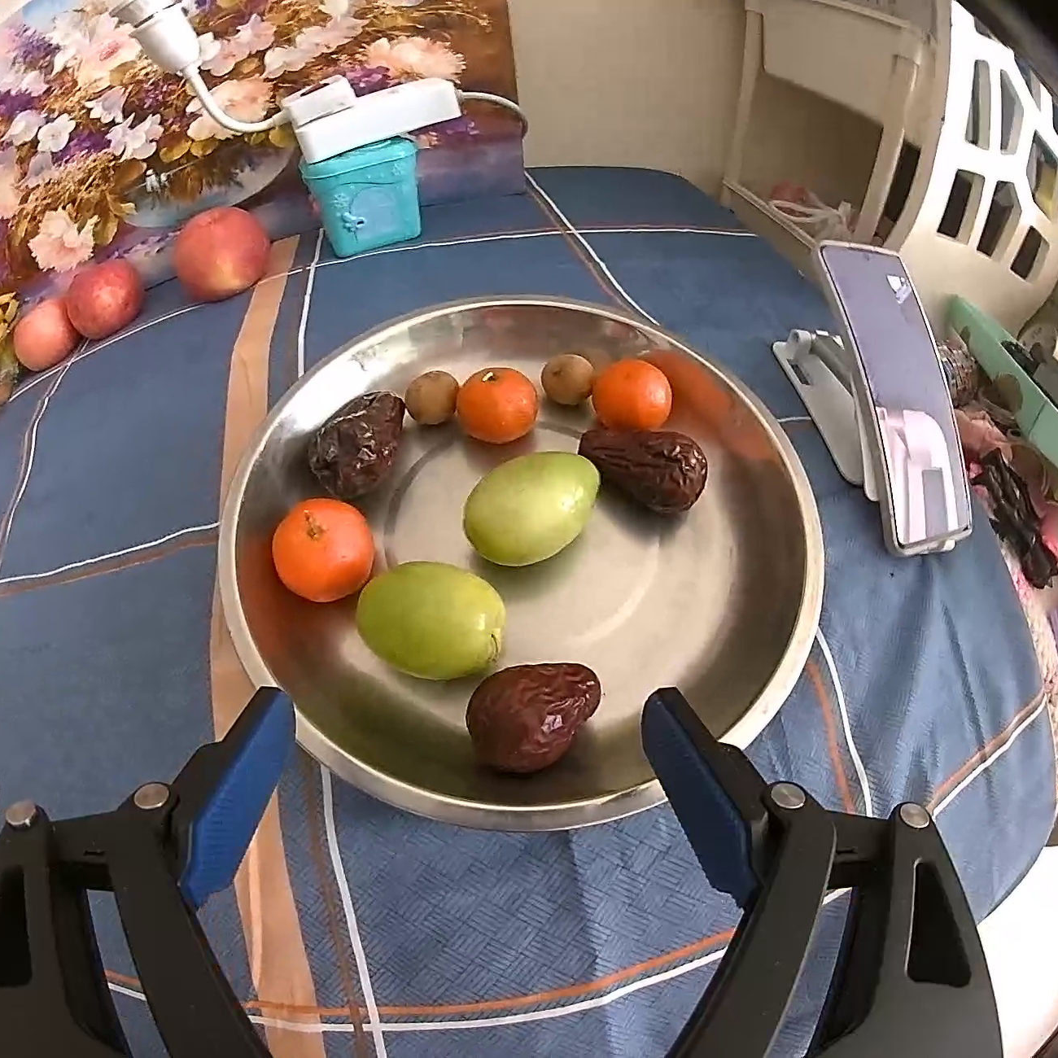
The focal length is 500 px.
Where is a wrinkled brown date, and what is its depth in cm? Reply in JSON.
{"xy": [528, 714], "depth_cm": 13.8}
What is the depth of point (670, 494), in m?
0.184
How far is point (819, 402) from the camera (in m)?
0.221
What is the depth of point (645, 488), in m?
0.189
